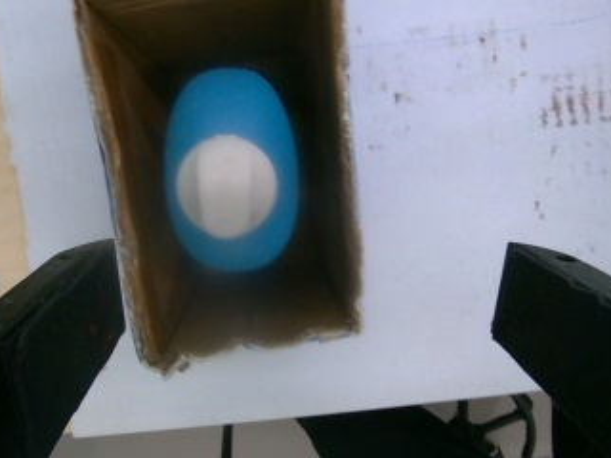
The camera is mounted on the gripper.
Operator: Guess how far the white cap at <228, 187> is from the lens. Tell me briefly.
Robot: Depth: 0.131 m.
Operator: which is deeper the surface at <224, 317> or the surface at <478, 306>
Answer in a sentence.
Robot: The surface at <478, 306> lies farther out.
Operator: Answer this for the image: the surface at <485, 65> closer to the camera than the box at <338, 191>?
Robot: No.
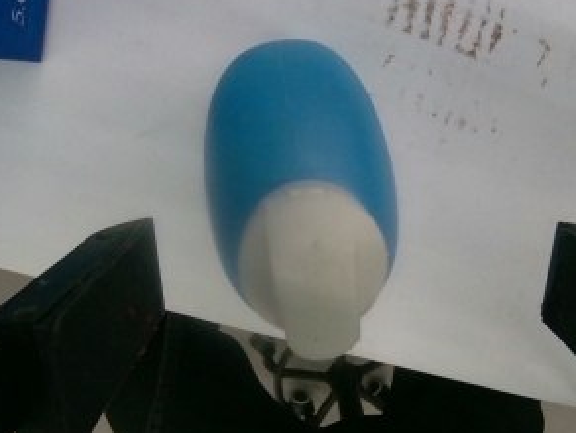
Operator: Guess how far the bottle at <303, 203> is from the lens. Tell me briefly.
Robot: Depth: 0.091 m.
Operator: which is deeper the surface at <419, 239> or the surface at <81, 406>
Answer in a sentence.
Robot: The surface at <419, 239> lies farther out.
Operator: Answer this for the image: the surface at <350, 30> closer to the camera than the surface at <299, 215>?
Robot: No.
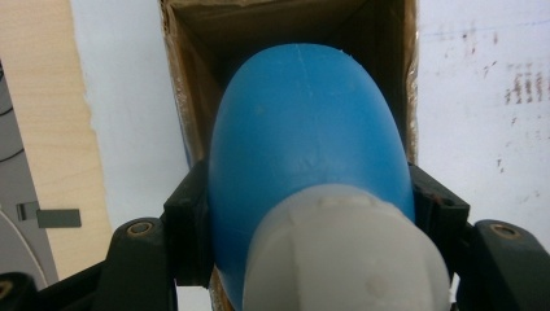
Operator: Guess how far the bottle at <305, 136> is from the lens. Tell me briefly.
Robot: Depth: 0.073 m.
Operator: which is deeper the surface at <103, 109> or the surface at <240, 144>
Answer in a sentence.
Robot: The surface at <103, 109> lies farther out.
Operator: Answer this for the image: the surface at <75, 230> closer to the camera than the surface at <407, 17>?
Robot: No.
